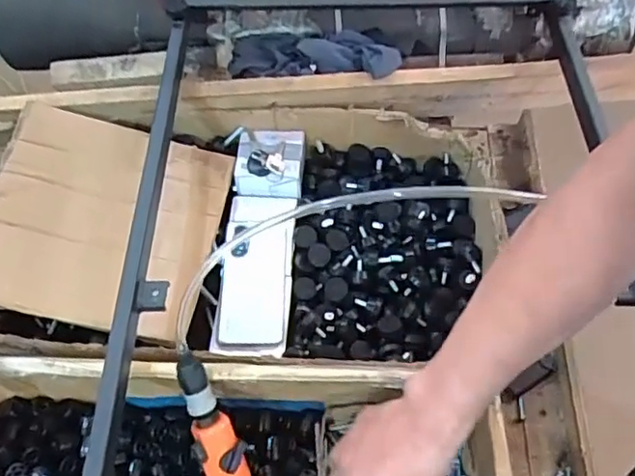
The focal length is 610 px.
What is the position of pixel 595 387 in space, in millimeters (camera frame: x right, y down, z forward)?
(590, 315, 1299)

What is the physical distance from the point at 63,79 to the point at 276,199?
14.18 inches

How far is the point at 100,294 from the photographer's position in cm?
64.8

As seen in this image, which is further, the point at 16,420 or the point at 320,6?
the point at 320,6

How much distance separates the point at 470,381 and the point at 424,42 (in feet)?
1.676

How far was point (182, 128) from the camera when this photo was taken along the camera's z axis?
791mm

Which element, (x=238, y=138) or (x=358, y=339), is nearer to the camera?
(x=358, y=339)

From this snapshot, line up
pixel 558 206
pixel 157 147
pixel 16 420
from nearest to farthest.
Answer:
pixel 558 206 → pixel 16 420 → pixel 157 147

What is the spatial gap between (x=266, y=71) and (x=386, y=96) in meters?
0.157

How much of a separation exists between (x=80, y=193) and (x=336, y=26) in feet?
1.253

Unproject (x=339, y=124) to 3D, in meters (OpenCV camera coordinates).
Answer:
(0.028, -0.146, 0.769)

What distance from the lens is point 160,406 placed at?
0.643 m

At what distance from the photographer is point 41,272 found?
65.7 cm

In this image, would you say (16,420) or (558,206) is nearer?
(558,206)

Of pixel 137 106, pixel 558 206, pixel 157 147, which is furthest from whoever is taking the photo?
pixel 137 106

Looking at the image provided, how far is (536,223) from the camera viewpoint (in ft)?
1.419

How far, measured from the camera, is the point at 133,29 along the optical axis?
805 millimetres

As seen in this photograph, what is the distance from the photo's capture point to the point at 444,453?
48.0 centimetres

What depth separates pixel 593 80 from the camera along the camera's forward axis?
793 millimetres

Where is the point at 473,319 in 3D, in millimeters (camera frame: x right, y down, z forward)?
(119, 62, 466)

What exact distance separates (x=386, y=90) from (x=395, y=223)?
16.9 cm

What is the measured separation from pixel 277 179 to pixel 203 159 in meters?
0.097

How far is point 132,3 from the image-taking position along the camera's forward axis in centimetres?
80.9
